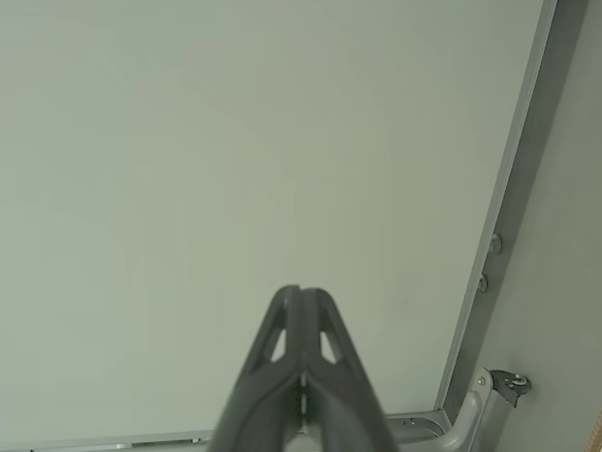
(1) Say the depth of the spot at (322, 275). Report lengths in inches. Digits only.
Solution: 32.1
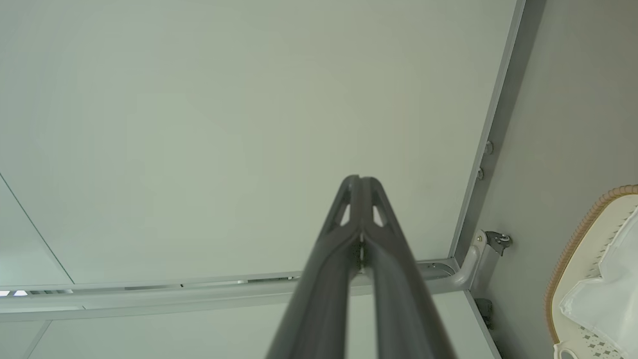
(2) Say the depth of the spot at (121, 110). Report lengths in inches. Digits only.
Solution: 27.2
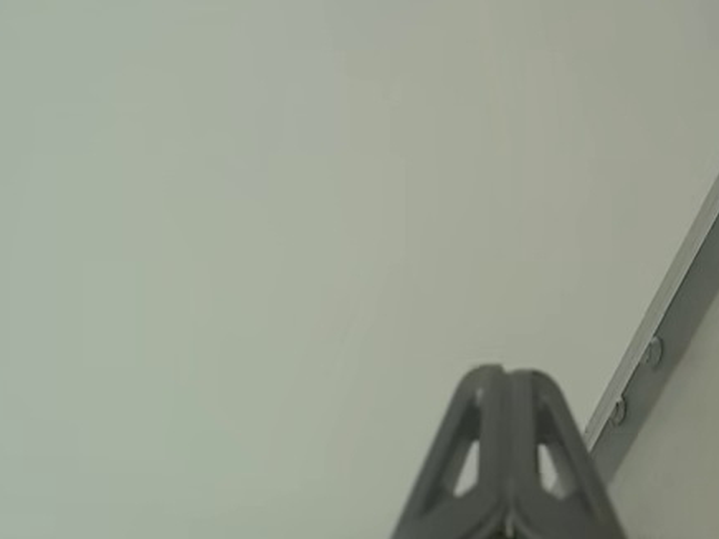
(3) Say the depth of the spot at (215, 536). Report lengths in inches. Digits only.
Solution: 36.9
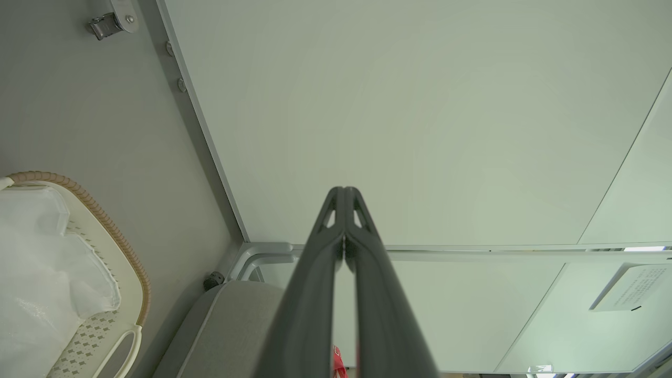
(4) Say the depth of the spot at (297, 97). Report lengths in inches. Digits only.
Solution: 25.2
